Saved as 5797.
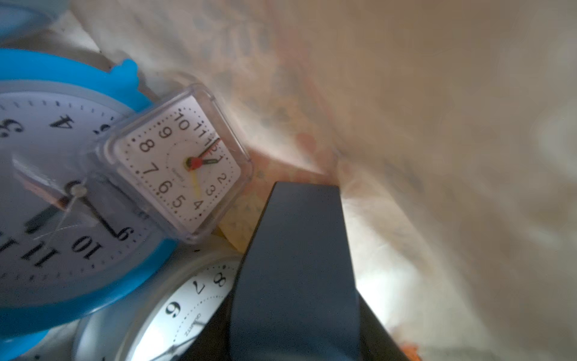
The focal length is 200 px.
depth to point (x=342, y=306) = 6.5 cm
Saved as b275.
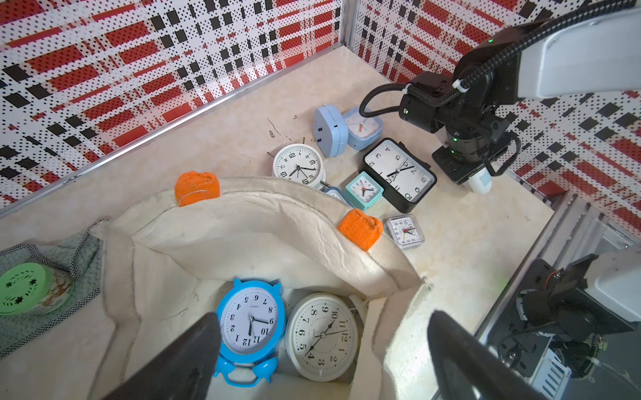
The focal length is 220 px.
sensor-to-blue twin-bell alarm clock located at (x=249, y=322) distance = 34.5 cm
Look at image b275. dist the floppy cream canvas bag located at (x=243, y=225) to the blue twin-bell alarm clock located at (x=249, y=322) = 16.6 cm
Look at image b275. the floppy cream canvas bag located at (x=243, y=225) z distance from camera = 27.1 cm
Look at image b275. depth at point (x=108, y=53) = 41.8 cm
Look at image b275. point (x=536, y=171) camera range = 55.5 cm
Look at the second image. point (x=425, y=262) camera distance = 43.6 cm
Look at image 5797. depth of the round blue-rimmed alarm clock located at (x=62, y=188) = 8.4 cm
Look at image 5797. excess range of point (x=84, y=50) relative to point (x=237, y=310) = 4.3 cm
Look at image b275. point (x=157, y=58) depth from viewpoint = 47.6 cm
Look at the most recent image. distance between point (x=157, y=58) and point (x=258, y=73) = 24.9 cm
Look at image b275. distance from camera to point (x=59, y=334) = 35.1 cm
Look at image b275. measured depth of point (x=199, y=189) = 21.8 cm
